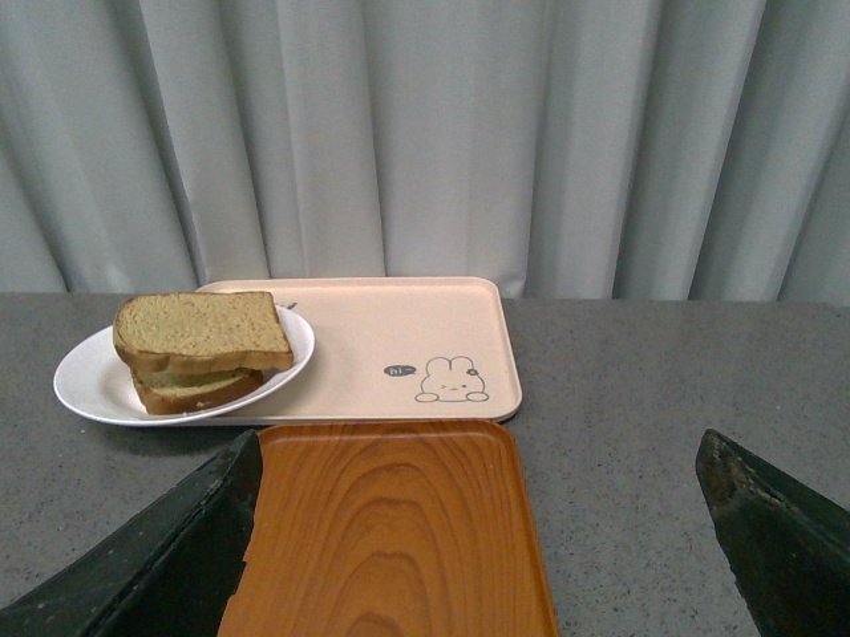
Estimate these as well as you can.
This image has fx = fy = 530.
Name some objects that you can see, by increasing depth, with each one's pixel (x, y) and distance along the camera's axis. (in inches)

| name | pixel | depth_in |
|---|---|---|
| brown wooden tray | [400, 527] | 14.5 |
| bread slice | [161, 393] | 17.5 |
| bread slice | [193, 332] | 18.0 |
| white plate | [90, 381] | 18.8 |
| beige tray | [388, 348] | 22.0 |
| gray curtain | [583, 149] | 22.7 |

